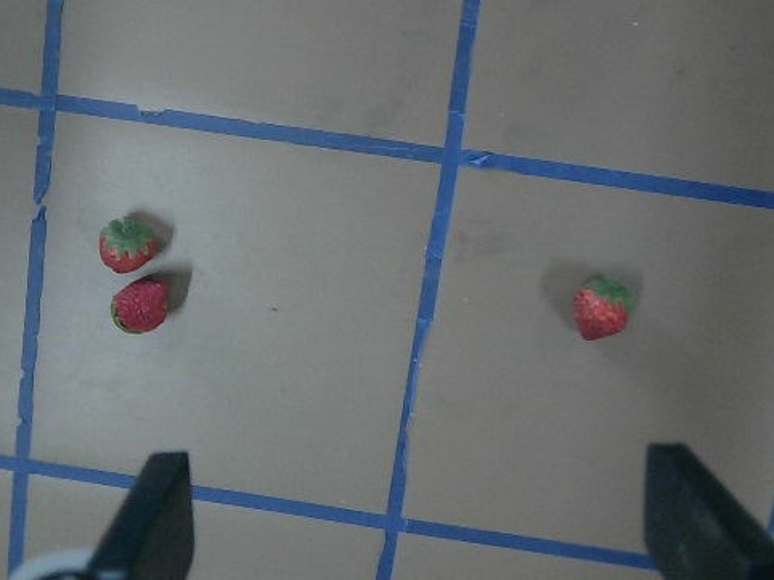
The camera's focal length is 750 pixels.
The gap from the gripper tips to the strawberry at pixel (602, 306) is around 11.5 in.
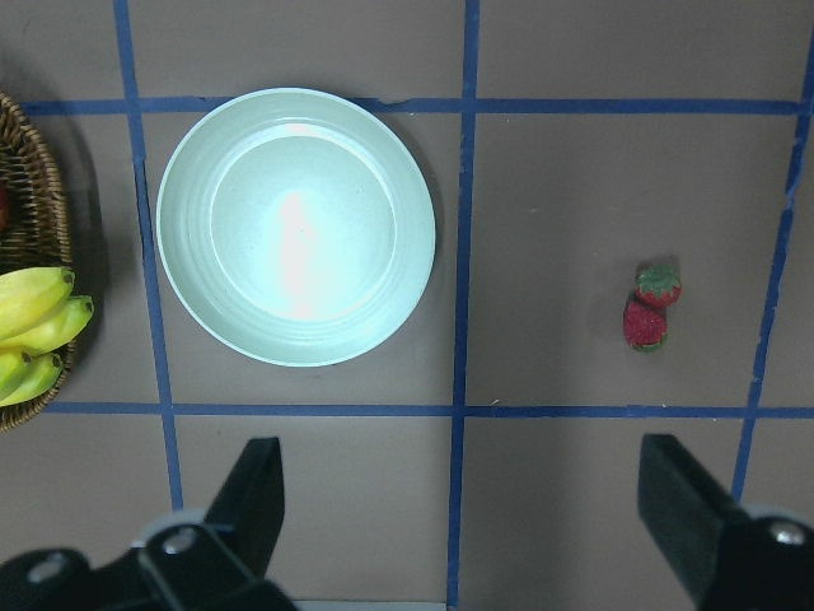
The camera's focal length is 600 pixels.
The gap from the gripper tips to the strawberry at pixel (656, 283) is around 12.7 in.
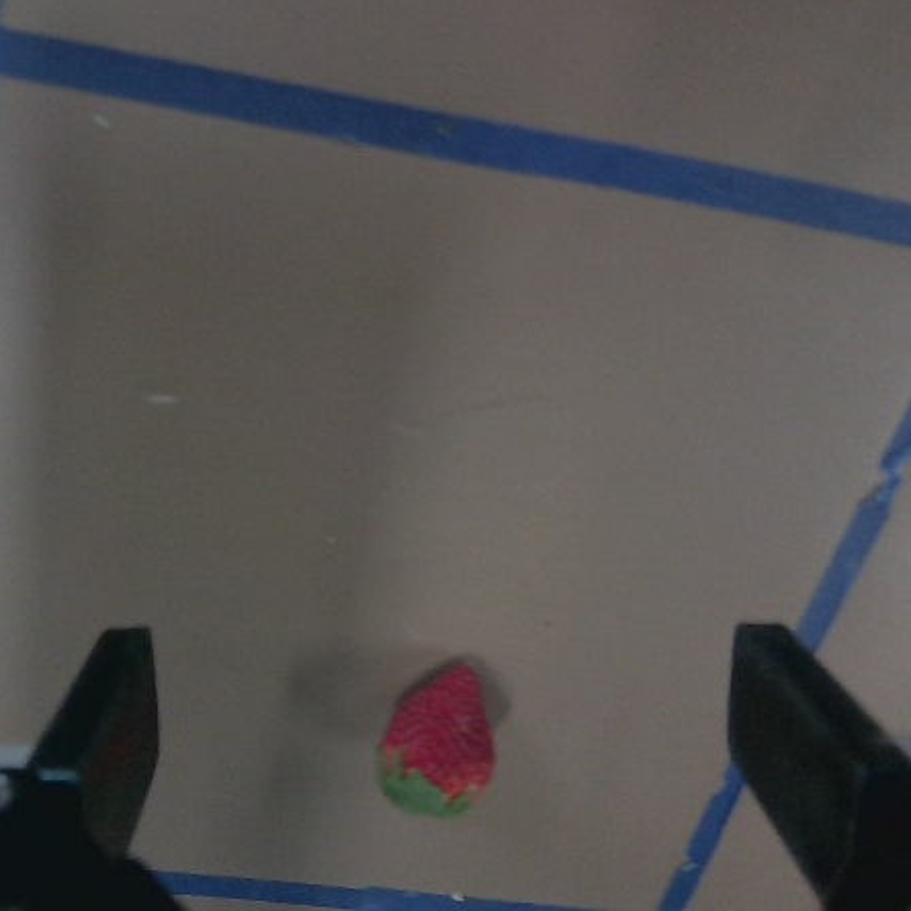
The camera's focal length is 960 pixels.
The gap from the gripper tips to the strawberry at pixel (439, 752) is around 4.2 in.
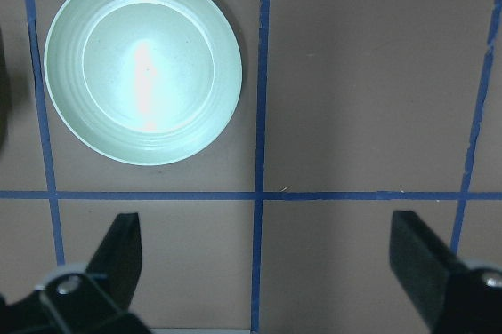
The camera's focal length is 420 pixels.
The gap from the gripper tips to the plate at pixel (143, 62) is around 12.2 in.
